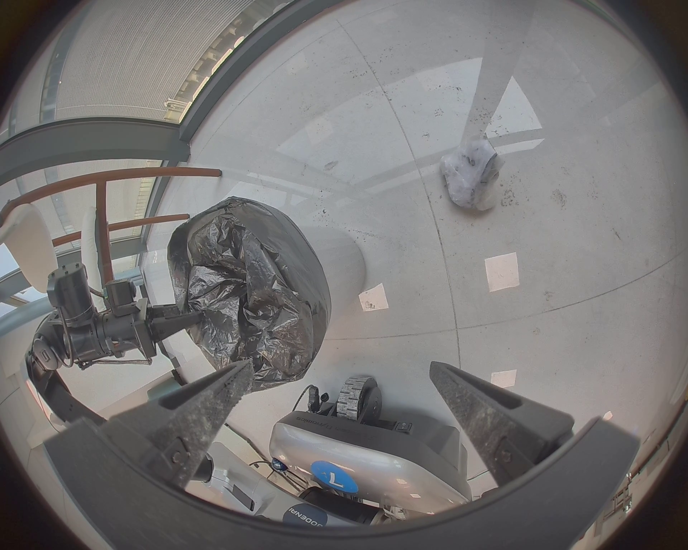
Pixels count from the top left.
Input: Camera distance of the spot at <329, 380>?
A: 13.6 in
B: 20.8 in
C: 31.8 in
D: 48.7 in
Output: B
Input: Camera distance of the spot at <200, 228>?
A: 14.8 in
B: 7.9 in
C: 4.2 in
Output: B
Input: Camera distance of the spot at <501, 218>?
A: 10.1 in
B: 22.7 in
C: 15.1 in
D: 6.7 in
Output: A
